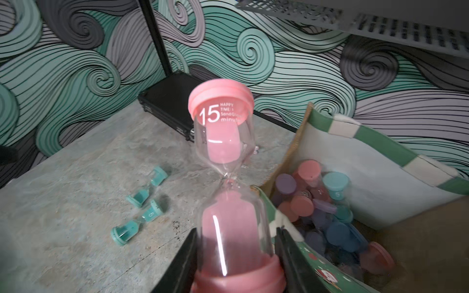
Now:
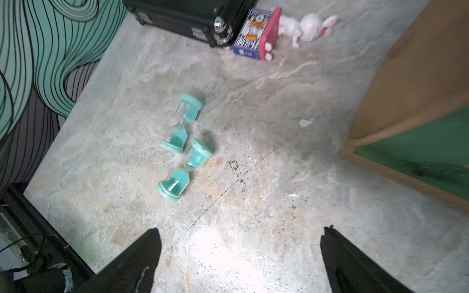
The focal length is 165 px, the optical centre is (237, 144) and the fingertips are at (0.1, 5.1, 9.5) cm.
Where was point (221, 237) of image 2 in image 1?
[147, 285]
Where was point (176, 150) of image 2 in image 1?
[136, 204]
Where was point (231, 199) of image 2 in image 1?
[166, 252]
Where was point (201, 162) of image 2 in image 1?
[153, 217]
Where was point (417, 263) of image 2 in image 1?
out of view
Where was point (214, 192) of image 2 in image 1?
[154, 244]
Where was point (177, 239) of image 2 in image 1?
[107, 284]
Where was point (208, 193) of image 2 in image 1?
[149, 244]
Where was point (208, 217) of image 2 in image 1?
[142, 266]
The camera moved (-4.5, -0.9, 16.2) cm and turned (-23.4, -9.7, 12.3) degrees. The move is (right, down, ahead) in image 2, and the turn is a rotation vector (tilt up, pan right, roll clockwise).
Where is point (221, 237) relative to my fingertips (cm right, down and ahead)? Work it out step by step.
Same point in image 1: (147, 285)
Lens distortion: small
Without the rotation = (147, 285) rotated by (23.4, 9.7, -12.3) degrees = (212, 199)
Disparity in y = 199 - 237 = -38 px
Pixels from centre = 199 - 144 = 55 px
Depth = (focal length × move down - pixels from centre × move ahead) / disparity = (165 × (-0.9) - 55 × 16.2) / (-38) = (-148.5 - 891) / (-38) = -1039.5 / (-38) = 27.4 cm
Right of the camera ≈ -2.6 cm
Down from the camera ≈ 14.4 cm
Offset = (right, down, depth) - fingertips = (-2.6, 14.4, 27.4) - (0.1, 5.1, 9.5) = (-2.7, 9.3, 17.9) cm
If I closed now, would that point be between the fingertips? no
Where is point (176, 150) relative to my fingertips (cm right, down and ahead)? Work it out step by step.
Same point in image 1: (136, 204)
Lens distortion: small
Without the rotation = (136, 204) rotated by (23.4, 9.7, -12.3) degrees = (183, 147)
Disparity in x = 183 - 176 = 7 px, too small to triangulate
Depth ≈ 31.0 cm
Right of the camera = (x - centre x) × depth / focal length = (176 - 237) × 31.0 / 165 = -11.5 cm
Down from the camera = (y - centre y) × depth / focal length = (150 - 144) × 31.0 / 165 = 1.1 cm
Offset = (right, down, depth) - fingertips = (-11.5, 1.1, 31.0) - (0.1, 5.1, 9.5) = (-11.6, -4.0, 21.5) cm
If I closed now, would that point be between the fingertips? no
